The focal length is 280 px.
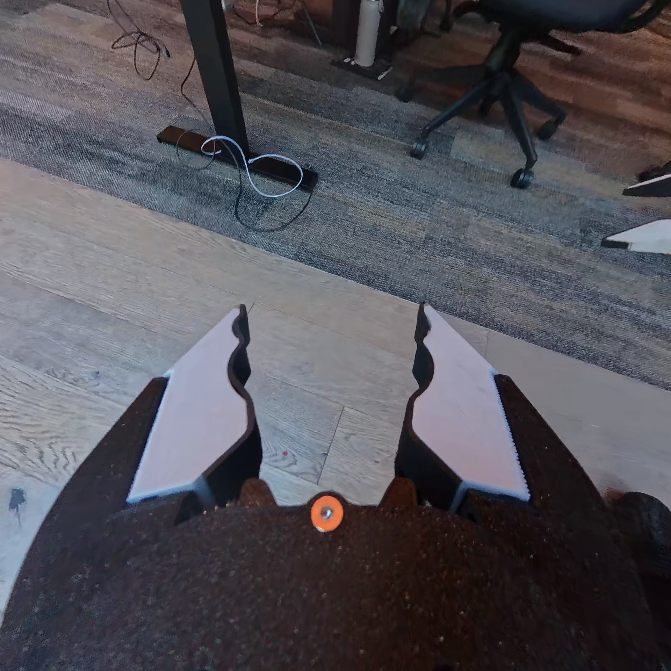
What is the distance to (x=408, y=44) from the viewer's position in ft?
4.909

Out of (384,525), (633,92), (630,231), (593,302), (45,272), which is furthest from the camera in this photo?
(633,92)

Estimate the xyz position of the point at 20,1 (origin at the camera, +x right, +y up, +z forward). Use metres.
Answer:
(-1.488, 1.579, 1.331)

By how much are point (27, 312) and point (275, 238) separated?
24.18 inches

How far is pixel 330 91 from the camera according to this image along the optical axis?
4.036ft

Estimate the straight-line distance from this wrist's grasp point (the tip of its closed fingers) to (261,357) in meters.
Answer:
0.545

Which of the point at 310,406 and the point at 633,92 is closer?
the point at 310,406

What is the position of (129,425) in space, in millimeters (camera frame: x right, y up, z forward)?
(-53, -23, 73)

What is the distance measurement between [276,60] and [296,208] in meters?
0.976

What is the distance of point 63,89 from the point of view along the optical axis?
1061mm

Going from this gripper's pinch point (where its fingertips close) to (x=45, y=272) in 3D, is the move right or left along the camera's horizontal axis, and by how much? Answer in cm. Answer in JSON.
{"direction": "left", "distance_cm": 73.0}

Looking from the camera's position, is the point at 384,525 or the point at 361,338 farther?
the point at 361,338

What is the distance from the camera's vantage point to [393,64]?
4.558 ft

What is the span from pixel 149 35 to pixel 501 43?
152.0 cm

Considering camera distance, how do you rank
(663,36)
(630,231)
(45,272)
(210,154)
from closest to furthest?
(630,231) < (45,272) < (210,154) < (663,36)

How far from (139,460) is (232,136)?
1.059m

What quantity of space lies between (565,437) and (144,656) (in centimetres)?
84.4

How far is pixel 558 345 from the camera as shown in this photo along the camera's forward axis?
758mm

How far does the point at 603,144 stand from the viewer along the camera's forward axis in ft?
4.090

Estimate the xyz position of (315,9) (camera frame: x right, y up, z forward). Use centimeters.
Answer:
(-11.2, 178.2, 153.9)

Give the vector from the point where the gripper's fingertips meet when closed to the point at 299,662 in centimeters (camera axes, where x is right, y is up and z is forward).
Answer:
(-0.5, -5.7, -11.6)

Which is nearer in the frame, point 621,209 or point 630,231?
point 630,231

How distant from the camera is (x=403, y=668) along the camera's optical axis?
0.120ft

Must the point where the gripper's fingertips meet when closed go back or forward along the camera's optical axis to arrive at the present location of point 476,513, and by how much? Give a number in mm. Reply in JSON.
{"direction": "back", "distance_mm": 95}

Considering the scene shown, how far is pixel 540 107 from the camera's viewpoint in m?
1.101

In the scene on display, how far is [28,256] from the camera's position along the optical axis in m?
0.723

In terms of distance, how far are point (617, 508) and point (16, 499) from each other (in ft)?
3.759
